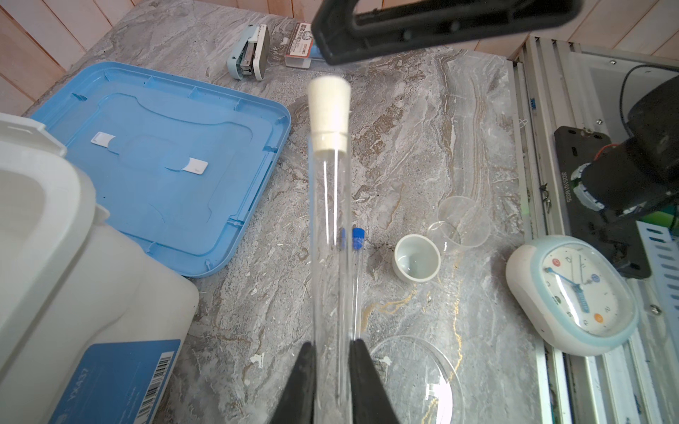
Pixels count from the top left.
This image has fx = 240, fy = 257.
Which would the camera see as farther away: the surface at (466, 266) or the surface at (188, 297)?
The surface at (466, 266).

90 centimetres — is the surface at (259, 36) closer than that to the camera? Reply YES or NO.
YES.

which is deeper the surface at (477, 377) or the surface at (209, 120)
The surface at (209, 120).

What is the distance between the camera and the surface at (445, 19)? In centimetres, please.
About 7.8 centimetres.

depth from camera for the surface at (328, 109)
In centimetres, please.
About 7.6 centimetres.

distance from the surface at (259, 36) to the surface at (445, 19)? In centimetres, please.
About 40.2 centimetres.

